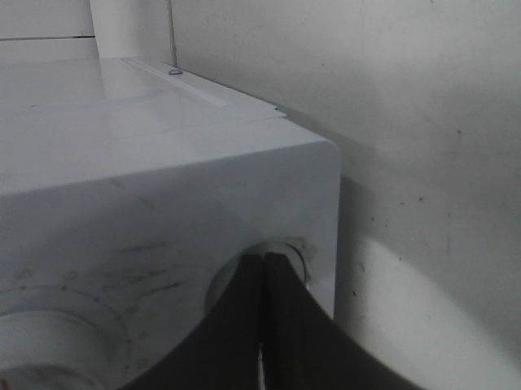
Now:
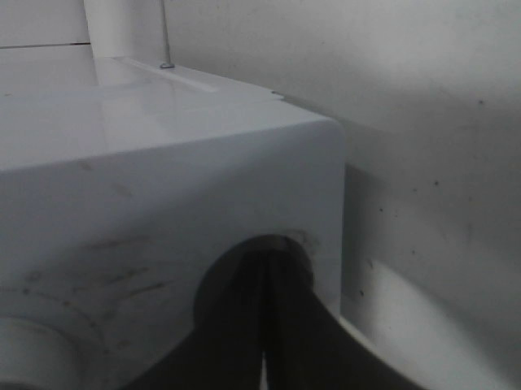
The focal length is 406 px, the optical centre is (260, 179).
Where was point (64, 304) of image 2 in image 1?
[95, 300]
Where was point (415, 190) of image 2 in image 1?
[403, 204]
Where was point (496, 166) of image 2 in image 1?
[471, 188]
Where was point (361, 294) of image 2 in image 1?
[353, 294]
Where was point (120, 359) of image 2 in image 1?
[140, 348]
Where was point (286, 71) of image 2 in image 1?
[289, 86]
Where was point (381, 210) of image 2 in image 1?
[372, 219]
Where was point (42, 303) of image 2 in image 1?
[77, 299]
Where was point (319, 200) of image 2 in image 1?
[317, 211]
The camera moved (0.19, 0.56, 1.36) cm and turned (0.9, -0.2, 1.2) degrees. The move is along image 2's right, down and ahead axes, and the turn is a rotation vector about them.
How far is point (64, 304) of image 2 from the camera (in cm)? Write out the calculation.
Match in image 1: (95, 300)
Lens distortion: small
Without the rotation = (95, 300) rotated by (-0.9, 0.2, -1.2) degrees = (98, 310)
Disparity in x = 98 - 64 = 34 px
Pixels from centre = 98 - 260 = -162 px
Depth = (focal length * move right - pixels from centre * move ahead) / disparity = (406 * 0.19 - (-162) * 1.36) / 34 = (77.14 - (-220.32)) / 34 = 297.46 / 34 = 8.7 cm
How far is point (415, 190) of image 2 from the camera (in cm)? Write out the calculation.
Match in image 1: (403, 204)
Lens distortion: small
Without the rotation = (403, 204) rotated by (-0.9, 0.2, -1.2) degrees = (405, 207)
Disparity in y = 207 - 190 = 17 px
Pixels from centre = 207 - 179 = 28 px
Depth = (focal length * move down - pixels from centre * move ahead) / disparity = (406 * 0.56 - 28 * 1.36) / 17 = (227.36 - 38.08) / 17 = 189.28 / 17 = 11.1 cm
